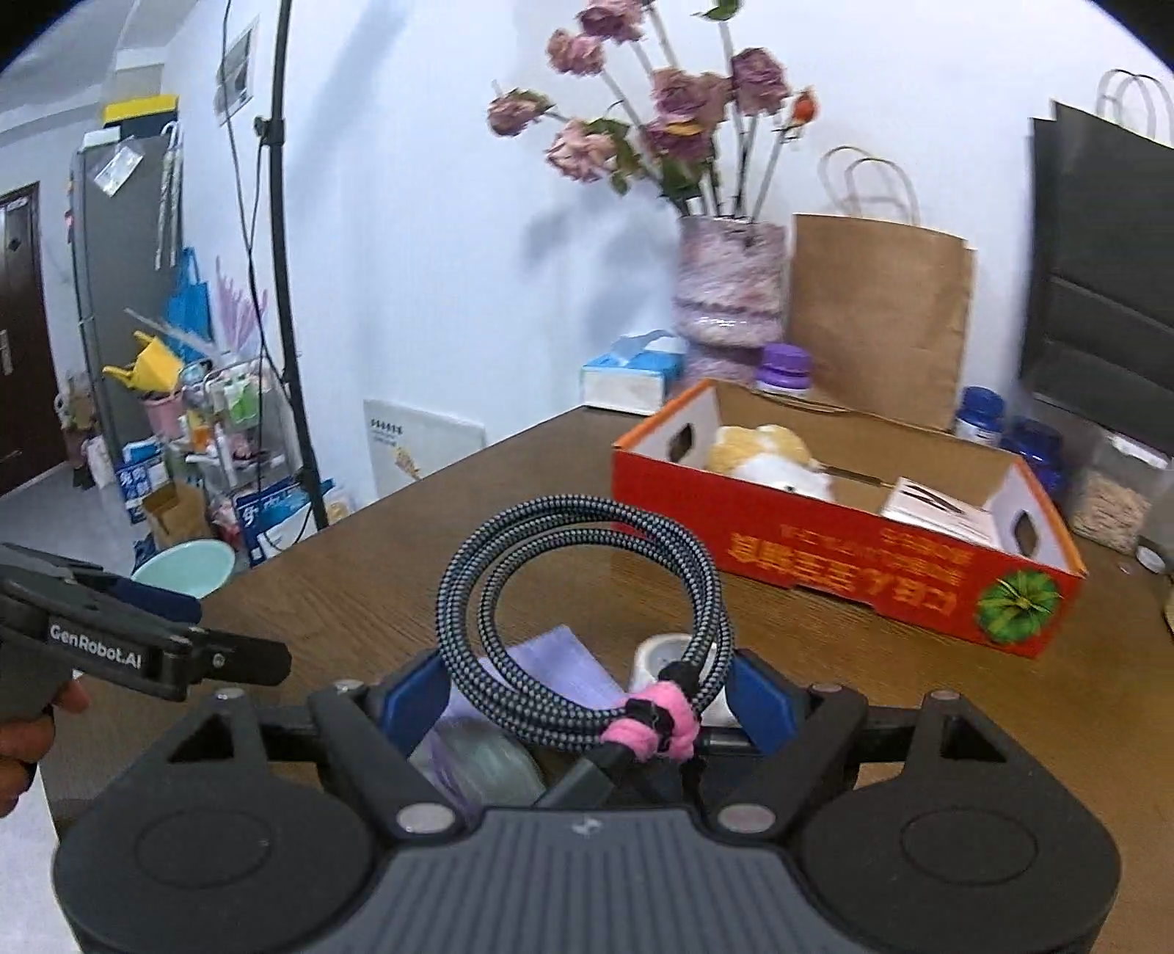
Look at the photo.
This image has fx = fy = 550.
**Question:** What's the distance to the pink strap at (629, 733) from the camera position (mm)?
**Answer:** 110 mm from the camera.

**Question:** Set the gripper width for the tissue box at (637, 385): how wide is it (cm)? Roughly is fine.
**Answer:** About 7 cm.

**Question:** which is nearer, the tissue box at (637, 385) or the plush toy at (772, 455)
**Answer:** That's the plush toy.

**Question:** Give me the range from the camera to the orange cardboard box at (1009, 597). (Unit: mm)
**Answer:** It's about 259 mm away.

